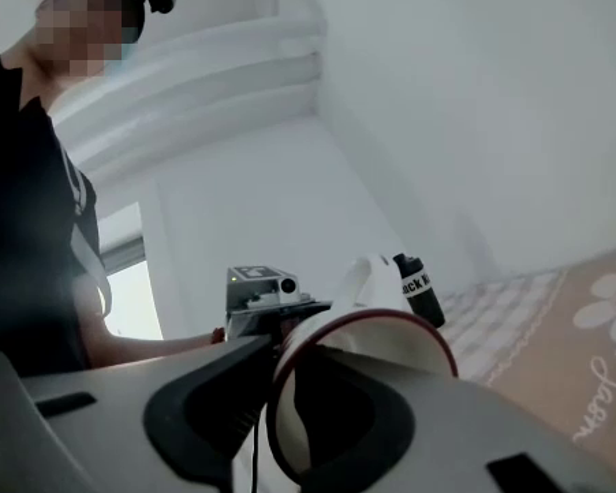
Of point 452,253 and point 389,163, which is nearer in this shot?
point 452,253

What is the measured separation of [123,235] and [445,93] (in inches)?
59.32

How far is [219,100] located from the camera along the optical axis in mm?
767

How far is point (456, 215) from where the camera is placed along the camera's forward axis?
55.9 centimetres

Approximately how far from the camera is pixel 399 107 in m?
0.564

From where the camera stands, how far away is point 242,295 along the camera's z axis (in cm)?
21.6

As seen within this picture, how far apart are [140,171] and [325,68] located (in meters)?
1.081

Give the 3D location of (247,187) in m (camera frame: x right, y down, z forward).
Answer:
(-0.269, -0.267, 0.880)

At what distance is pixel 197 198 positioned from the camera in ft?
2.732

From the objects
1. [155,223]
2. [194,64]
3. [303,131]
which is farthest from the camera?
[303,131]

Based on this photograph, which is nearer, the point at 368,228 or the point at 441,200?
the point at 441,200

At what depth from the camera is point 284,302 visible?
21.7cm

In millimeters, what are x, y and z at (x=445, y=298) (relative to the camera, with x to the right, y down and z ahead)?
(457, 172, 620)

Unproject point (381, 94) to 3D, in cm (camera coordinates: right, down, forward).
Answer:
(26.8, -51.4, 59.7)

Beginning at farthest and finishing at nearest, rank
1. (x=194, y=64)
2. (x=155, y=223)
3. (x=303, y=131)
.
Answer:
1. (x=303, y=131)
2. (x=155, y=223)
3. (x=194, y=64)

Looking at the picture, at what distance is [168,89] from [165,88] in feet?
0.044

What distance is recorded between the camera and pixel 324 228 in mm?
863

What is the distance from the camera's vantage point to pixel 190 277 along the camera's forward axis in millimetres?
729

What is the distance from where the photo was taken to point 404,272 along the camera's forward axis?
0.517 meters

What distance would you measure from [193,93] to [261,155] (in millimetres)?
432

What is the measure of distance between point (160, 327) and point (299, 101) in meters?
1.278

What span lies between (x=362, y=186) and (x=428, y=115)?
47.1cm
